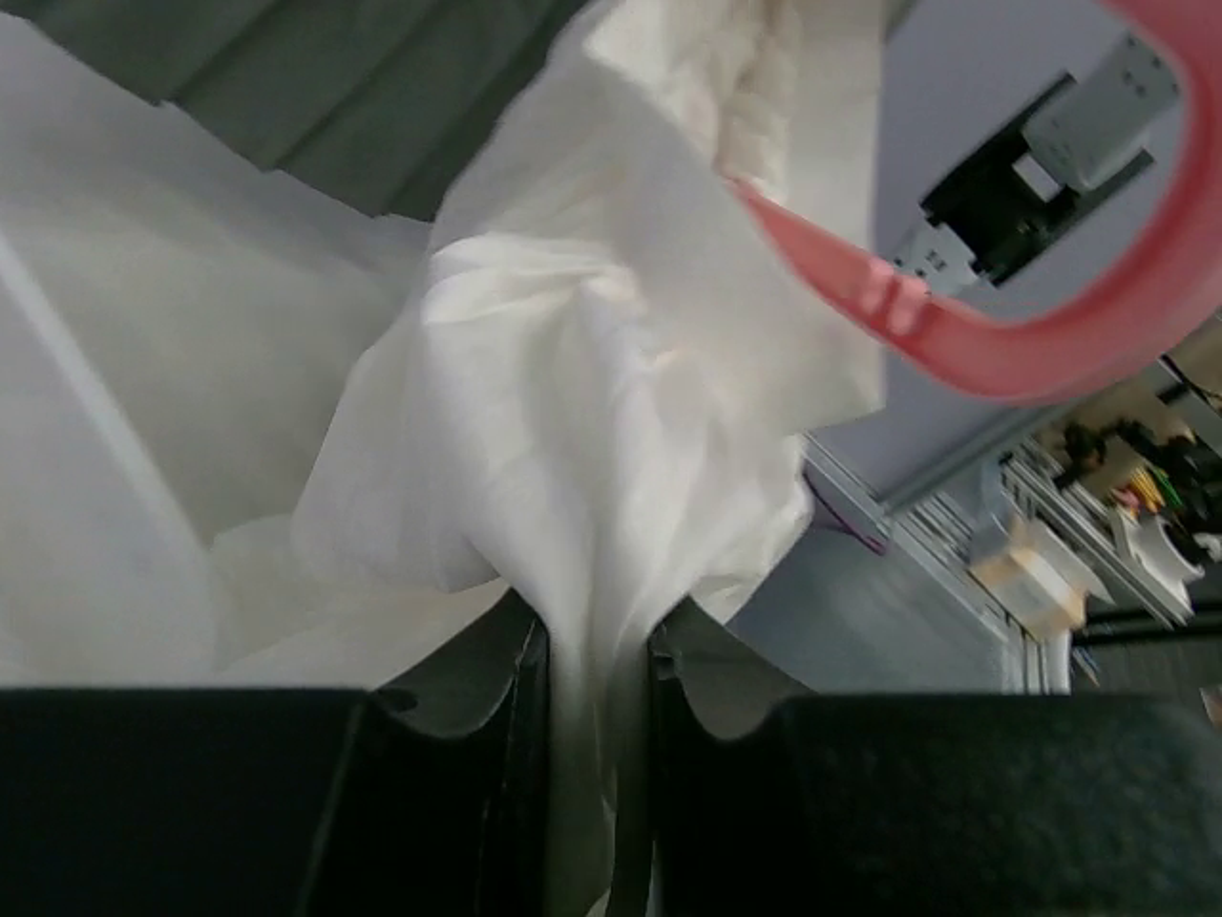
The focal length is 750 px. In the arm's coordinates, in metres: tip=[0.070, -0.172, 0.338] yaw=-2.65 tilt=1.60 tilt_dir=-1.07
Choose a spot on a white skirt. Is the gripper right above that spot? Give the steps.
White skirt: at (573, 421)
Spot straight below the gripper: (234, 891)
Error right in the picture ≈ -0.024 m (as if seen from straight overhead; perspective puts the point's pixel right of the landing spot)
Error up in the picture ≈ 0.004 m
Picture right, in the arm's axes = (cos(yaw), sin(yaw)) = (cos(-2.65), sin(-2.65)) = (-0.882, -0.472)
Picture up, in the arm's axes = (-sin(yaw), cos(yaw)) = (0.472, -0.882)
Move = error right × picture right + error up × picture up = -0.024 × (-0.882, -0.472) + 0.004 × (0.472, -0.882) = (0.023, 0.008) m
Goal = tip + move = (0.070, -0.172) + (0.023, 0.008) = (0.093, -0.164) m
Distance to move = √(0.023² + 0.008²) = 0.024 m
Lined up (within 0.02 m)? 0.024 ≥ 0.02, so no
